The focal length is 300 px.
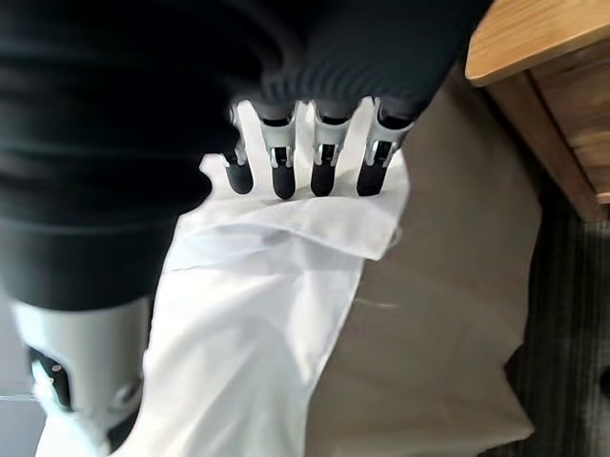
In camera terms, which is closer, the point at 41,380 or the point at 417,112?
the point at 41,380

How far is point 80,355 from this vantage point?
0.201 ft

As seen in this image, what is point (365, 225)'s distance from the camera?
0.146 metres

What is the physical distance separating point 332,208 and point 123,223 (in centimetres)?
10.8

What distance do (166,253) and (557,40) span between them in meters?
0.325

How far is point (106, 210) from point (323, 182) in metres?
0.130

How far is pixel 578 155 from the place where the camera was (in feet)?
1.106

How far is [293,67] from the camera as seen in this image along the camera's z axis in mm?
64

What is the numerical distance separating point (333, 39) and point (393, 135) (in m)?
0.065

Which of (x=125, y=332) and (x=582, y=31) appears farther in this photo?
(x=582, y=31)

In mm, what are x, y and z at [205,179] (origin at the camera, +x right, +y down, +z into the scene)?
(-19, -14, 65)

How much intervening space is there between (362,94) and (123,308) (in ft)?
0.248

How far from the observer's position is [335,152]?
0.492 ft

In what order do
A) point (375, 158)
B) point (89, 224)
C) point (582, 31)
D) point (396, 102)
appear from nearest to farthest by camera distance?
point (89, 224), point (396, 102), point (375, 158), point (582, 31)

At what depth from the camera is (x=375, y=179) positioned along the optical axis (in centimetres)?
14.6

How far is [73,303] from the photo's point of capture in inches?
2.24

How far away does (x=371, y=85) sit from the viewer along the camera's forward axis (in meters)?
0.074

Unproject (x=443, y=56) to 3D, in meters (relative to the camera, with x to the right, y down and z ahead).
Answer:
(0.034, -0.042, 0.068)

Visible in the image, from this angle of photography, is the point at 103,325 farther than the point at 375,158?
No

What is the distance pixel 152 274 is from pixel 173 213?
1.6cm

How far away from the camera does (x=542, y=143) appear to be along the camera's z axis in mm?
337

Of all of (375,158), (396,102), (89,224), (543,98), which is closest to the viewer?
(89,224)

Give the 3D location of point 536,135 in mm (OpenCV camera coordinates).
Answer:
(269, -118, 330)
